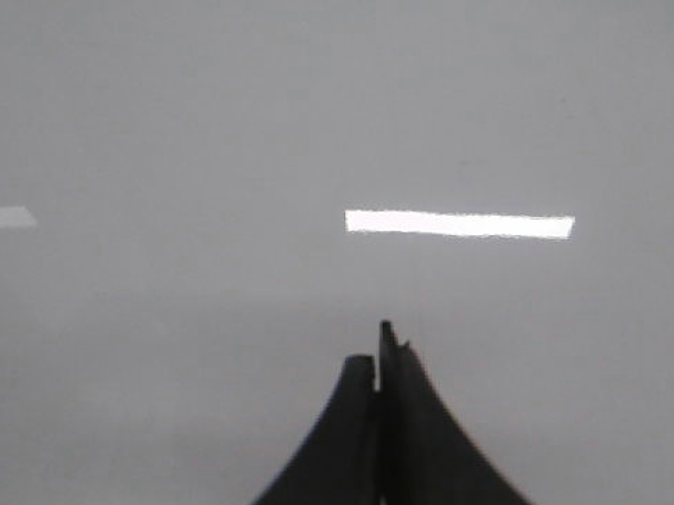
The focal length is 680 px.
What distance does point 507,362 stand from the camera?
1.005 feet

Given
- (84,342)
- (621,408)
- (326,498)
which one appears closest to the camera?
(326,498)

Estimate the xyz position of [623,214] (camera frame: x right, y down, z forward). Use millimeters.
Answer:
(129, -17, 305)

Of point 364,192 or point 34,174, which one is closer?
point 364,192

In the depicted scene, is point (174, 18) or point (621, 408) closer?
point (621, 408)

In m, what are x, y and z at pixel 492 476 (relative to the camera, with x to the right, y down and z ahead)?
(0.017, 0.025, 0.078)

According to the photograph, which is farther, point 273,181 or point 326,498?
point 273,181

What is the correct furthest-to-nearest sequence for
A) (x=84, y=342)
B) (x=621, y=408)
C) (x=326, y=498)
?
1. (x=84, y=342)
2. (x=621, y=408)
3. (x=326, y=498)

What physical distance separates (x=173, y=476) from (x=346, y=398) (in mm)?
249

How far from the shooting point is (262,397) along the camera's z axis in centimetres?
31.7

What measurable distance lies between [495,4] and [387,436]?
275 millimetres

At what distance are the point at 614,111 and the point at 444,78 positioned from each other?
0.08 m

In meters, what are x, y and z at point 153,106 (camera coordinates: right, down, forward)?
(-0.088, -0.070, 0.332)

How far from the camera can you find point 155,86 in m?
0.33

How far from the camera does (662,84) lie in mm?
306

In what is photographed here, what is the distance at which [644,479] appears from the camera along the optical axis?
299 millimetres

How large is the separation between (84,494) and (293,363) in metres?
0.11

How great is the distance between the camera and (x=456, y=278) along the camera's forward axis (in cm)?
31.0

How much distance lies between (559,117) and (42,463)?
286 mm

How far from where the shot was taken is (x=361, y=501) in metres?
0.08

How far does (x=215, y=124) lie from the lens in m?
0.33

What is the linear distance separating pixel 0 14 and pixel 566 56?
0.917 feet

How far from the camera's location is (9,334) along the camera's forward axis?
0.34 metres
